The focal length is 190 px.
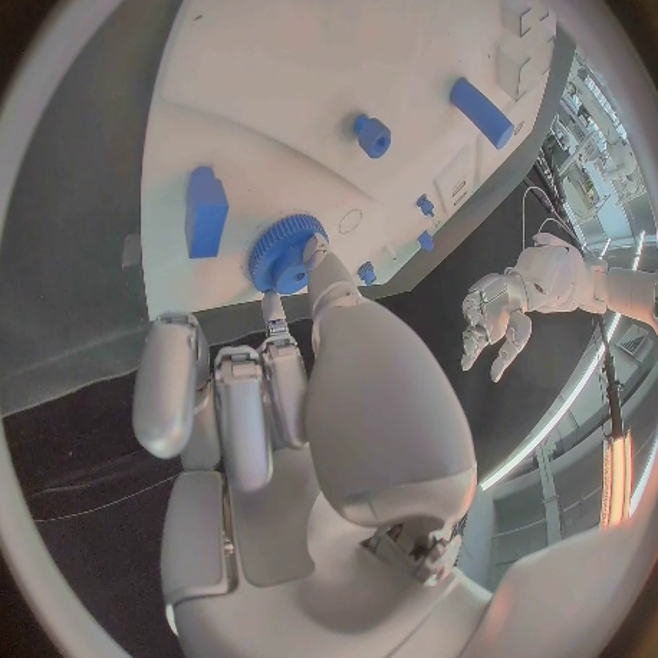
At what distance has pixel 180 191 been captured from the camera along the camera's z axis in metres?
0.06

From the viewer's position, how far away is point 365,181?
5.00 inches

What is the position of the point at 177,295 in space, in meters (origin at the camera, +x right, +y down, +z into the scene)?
(-0.103, -0.018, 0.108)

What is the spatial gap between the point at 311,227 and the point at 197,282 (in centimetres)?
8.3

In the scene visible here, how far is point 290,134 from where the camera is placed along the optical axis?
0.238 feet

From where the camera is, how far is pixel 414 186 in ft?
0.53

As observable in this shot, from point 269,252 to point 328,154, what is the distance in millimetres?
59

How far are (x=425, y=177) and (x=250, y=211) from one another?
0.17 metres

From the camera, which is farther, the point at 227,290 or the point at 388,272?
the point at 388,272

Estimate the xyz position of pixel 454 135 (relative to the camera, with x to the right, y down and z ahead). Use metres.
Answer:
(0.114, -0.139, 0.119)

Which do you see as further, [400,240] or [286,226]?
[400,240]

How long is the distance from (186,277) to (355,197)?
13.0 centimetres

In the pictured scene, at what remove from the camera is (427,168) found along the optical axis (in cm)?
14.8

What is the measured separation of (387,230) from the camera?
212 mm

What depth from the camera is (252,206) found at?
0.09m

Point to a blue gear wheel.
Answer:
[285, 256]

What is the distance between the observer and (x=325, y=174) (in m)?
0.10

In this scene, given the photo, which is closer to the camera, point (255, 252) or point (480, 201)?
point (255, 252)
